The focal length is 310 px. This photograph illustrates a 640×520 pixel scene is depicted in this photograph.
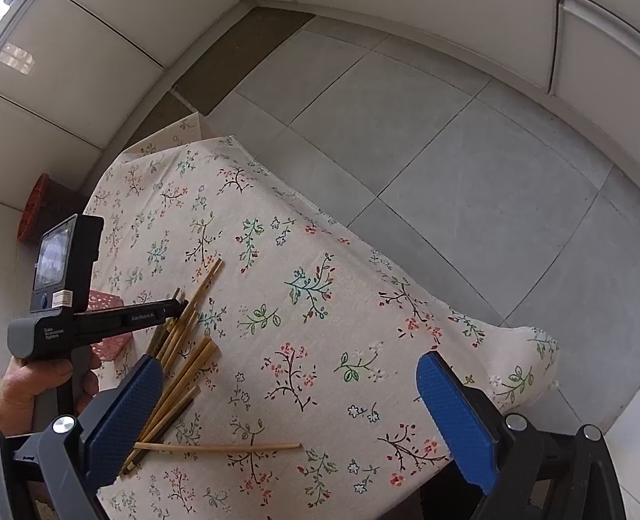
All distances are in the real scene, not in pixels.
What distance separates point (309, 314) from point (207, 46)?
1212mm

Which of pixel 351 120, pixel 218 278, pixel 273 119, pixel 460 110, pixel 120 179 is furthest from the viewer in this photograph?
pixel 273 119

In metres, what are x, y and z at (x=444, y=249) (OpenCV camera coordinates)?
(0.198, -0.017, 0.472)

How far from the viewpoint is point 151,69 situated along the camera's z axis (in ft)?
2.900

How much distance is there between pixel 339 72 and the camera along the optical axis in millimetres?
660

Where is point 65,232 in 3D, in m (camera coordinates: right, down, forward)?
(-0.202, -0.024, 0.191)

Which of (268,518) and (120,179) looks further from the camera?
(120,179)

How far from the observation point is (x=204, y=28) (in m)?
0.896

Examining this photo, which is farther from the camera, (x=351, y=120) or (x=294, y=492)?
(x=351, y=120)

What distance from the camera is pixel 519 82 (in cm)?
42.6

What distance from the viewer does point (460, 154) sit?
0.494 metres

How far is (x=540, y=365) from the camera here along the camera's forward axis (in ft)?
0.635

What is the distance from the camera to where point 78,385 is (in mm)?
191

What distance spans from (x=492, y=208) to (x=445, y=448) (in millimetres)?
395

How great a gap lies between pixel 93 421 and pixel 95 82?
1215 mm

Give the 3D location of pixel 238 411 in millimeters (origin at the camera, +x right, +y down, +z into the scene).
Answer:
(-70, 135, 250)

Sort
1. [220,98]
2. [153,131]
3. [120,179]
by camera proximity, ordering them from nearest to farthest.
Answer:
[120,179]
[220,98]
[153,131]

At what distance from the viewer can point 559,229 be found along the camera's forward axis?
0.394m

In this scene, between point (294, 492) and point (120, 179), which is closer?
point (294, 492)

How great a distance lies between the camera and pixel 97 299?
32.7cm

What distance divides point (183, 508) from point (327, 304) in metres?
0.284

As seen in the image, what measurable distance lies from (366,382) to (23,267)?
1145 millimetres

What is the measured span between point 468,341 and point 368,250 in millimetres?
118
